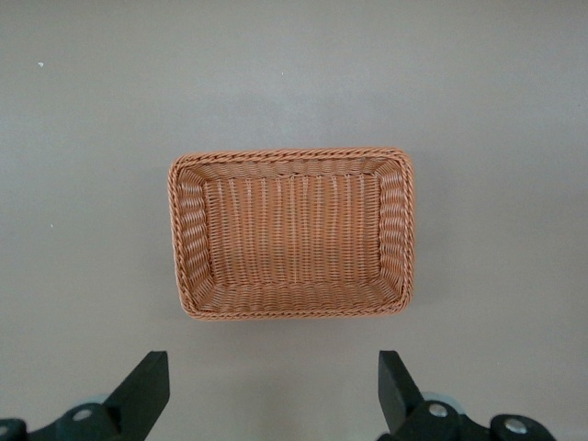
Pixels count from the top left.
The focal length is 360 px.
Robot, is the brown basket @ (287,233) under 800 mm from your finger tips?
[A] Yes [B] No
A
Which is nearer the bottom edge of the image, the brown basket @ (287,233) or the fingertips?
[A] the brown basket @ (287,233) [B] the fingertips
B
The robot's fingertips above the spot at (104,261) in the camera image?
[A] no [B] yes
A
